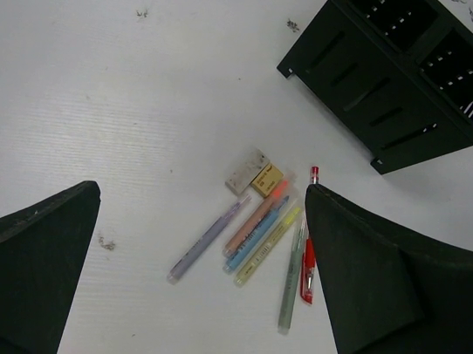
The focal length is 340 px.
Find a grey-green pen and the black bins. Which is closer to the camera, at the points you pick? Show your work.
Grey-green pen: pixel (291, 280), depth ≈ 35.3 cm
Black bins: pixel (400, 66), depth ≈ 30.4 cm
Depths: 30.4 < 35.3
Answer: black bins
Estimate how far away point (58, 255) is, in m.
0.112
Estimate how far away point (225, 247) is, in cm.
35.1
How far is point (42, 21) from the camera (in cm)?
38.5
